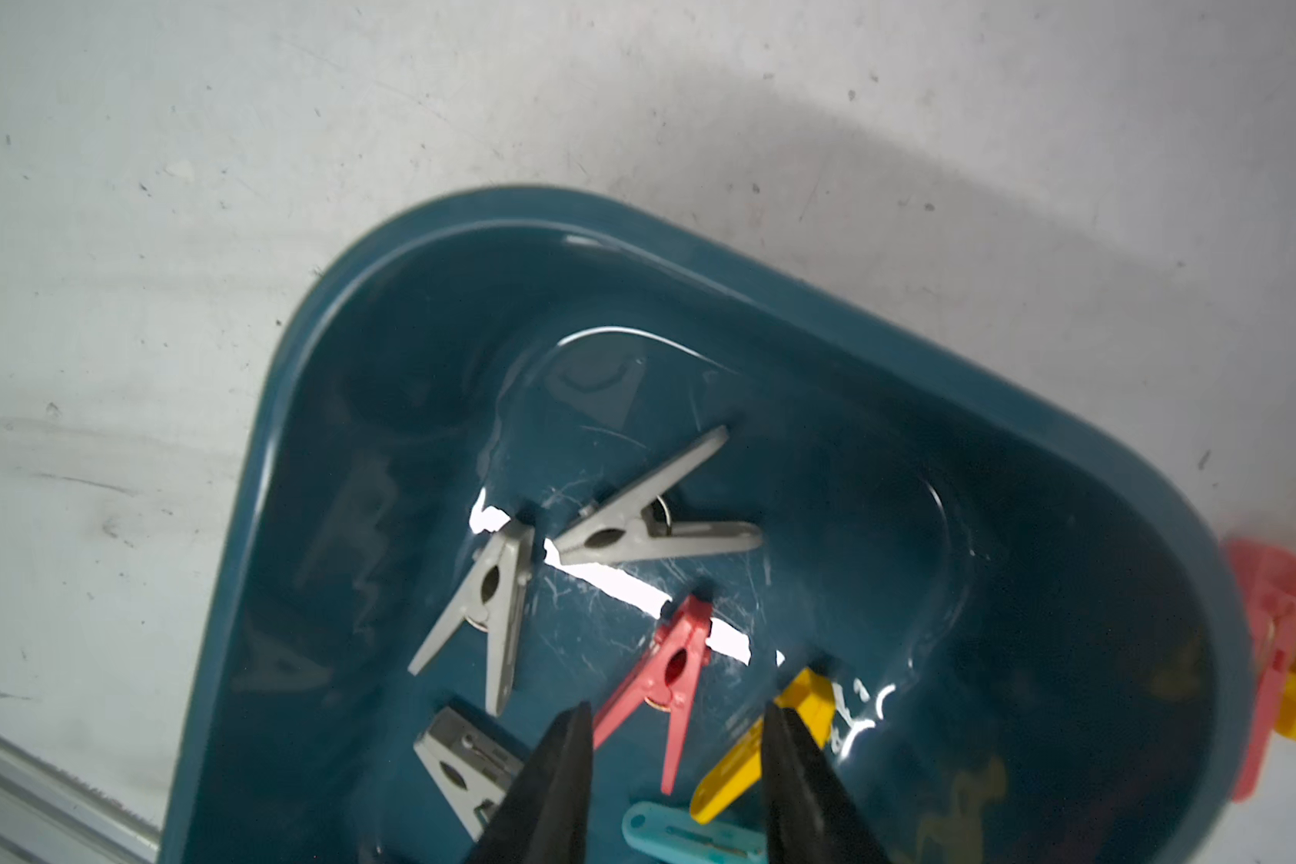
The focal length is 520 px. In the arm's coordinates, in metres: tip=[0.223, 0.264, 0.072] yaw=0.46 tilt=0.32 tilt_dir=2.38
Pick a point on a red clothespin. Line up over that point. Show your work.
Red clothespin: at (662, 681)
Where the gripper would land: (704, 602)
Offset right in the image: about -0.011 m
Offset up in the image: about -0.020 m
Image right, in the arm's axes = (cos(yaw), sin(yaw)) = (cos(0.46), sin(0.46)) = (0.896, 0.444)
Image up, in the arm's axes = (-sin(yaw), cos(yaw)) = (-0.444, 0.896)
Move = offset right * image right + offset up * image up = -0.011 * (0.896, 0.444) + (-0.020) * (-0.444, 0.896) = (-0.001, -0.023) m
New position = tip + move = (0.223, 0.264) + (-0.001, -0.023) = (0.222, 0.241) m
Distance to move = sqrt((-0.001)^2 + (-0.023)^2) = 0.023 m
Lined up before the move (within 0.02 m)? 0.023 >= 0.02, so no
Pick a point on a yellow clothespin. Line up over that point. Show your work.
Yellow clothespin: at (744, 767)
Where the gripper would land: (704, 602)
Offset right in the image: about 0.013 m
Offset up in the image: about -0.046 m
Image right, in the arm's axes = (cos(yaw), sin(yaw)) = (cos(0.46), sin(0.46)) = (0.896, 0.444)
Image up, in the arm's axes = (-sin(yaw), cos(yaw)) = (-0.444, 0.896)
Move = offset right * image right + offset up * image up = 0.013 * (0.896, 0.444) + (-0.046) * (-0.444, 0.896) = (0.032, -0.035) m
New position = tip + move = (0.223, 0.264) + (0.032, -0.035) = (0.255, 0.229) m
Distance to move = sqrt(0.032^2 + (-0.035)^2) = 0.047 m
Lined up before the move (within 0.02 m)? 0.047 >= 0.02, so no
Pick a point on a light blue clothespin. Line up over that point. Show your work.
Light blue clothespin: at (713, 851)
Where the gripper would land: (704, 602)
Offset right in the image: about 0.005 m
Offset up in the image: about -0.074 m
Image right, in the arm's axes = (cos(yaw), sin(yaw)) = (cos(0.46), sin(0.46)) = (0.896, 0.444)
Image up, in the arm's axes = (-sin(yaw), cos(yaw)) = (-0.444, 0.896)
Move = offset right * image right + offset up * image up = 0.005 * (0.896, 0.444) + (-0.074) * (-0.444, 0.896) = (0.037, -0.064) m
New position = tip + move = (0.223, 0.264) + (0.037, -0.064) = (0.260, 0.200) m
Distance to move = sqrt(0.037^2 + (-0.064)^2) = 0.074 m
Lined up before the move (within 0.02 m)? 0.074 >= 0.02, so no
